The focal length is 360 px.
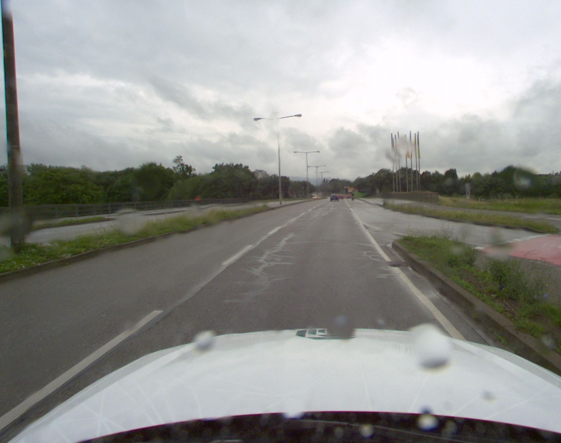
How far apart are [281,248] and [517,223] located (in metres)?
11.6

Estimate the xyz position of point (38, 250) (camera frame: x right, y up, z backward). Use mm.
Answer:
(-5159, -574, -8560)

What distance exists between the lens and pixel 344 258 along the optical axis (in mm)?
8149

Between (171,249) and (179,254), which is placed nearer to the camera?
(179,254)

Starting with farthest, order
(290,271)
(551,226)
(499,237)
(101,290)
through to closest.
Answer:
(551,226), (499,237), (290,271), (101,290)

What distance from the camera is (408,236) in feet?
34.3

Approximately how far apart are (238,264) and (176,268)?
4.01 ft

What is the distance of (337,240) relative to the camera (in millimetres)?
11082

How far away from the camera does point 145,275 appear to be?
7.09m

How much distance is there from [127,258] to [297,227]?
778 centimetres

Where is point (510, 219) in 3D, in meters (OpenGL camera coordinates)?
(10.63, 0.08, -15.67)

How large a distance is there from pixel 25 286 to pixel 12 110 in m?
3.92

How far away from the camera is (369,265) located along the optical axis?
24.0 ft

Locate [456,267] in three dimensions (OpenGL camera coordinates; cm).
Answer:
(312, -81, -615)

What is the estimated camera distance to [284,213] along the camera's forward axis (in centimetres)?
2635

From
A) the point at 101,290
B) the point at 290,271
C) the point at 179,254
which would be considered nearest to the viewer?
the point at 101,290

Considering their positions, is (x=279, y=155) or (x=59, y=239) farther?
(x=279, y=155)

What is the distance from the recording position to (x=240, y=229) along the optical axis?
15.5m

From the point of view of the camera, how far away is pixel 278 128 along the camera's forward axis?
1658 inches

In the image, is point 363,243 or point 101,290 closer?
point 101,290

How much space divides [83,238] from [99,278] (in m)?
3.21

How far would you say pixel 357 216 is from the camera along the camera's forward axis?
73.2 ft

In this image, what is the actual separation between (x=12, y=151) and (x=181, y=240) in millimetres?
5133
